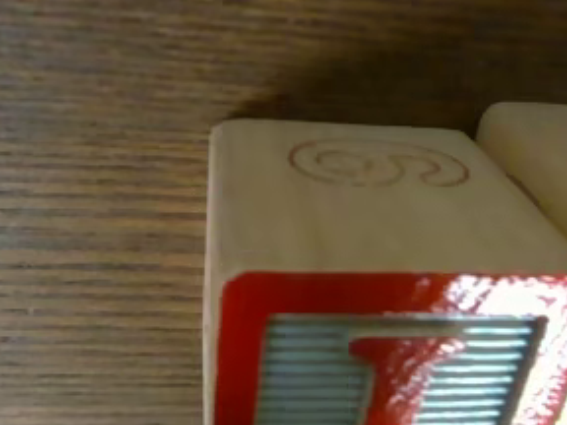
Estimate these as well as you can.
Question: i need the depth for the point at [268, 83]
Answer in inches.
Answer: The point at [268, 83] has a depth from the camera of 2.7 inches.

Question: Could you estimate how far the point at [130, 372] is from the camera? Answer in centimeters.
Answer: The distance between the lens and the point at [130, 372] is 8.6 centimeters.

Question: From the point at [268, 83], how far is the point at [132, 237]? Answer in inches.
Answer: The point at [132, 237] lies at a distance from the point at [268, 83] of about 1.0 inches.

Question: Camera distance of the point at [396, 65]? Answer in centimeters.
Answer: The distance from the camera to the point at [396, 65] is 7.0 centimeters.

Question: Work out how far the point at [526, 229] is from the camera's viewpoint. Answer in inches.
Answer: The point at [526, 229] lies at roughly 2.0 inches from the camera.

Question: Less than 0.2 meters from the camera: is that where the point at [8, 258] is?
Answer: yes

